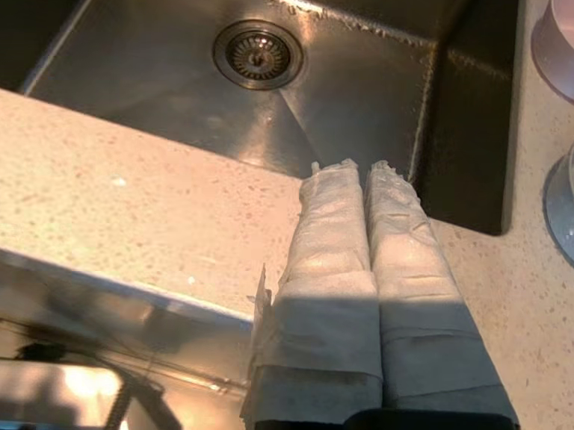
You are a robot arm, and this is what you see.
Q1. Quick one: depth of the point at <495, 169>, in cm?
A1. 37.9

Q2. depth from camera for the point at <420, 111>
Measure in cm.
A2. 62.8

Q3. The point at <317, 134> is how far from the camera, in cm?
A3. 60.2

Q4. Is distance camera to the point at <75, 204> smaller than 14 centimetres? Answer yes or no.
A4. no

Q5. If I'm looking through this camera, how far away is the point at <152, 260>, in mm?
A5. 290

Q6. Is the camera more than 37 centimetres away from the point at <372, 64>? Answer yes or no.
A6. yes

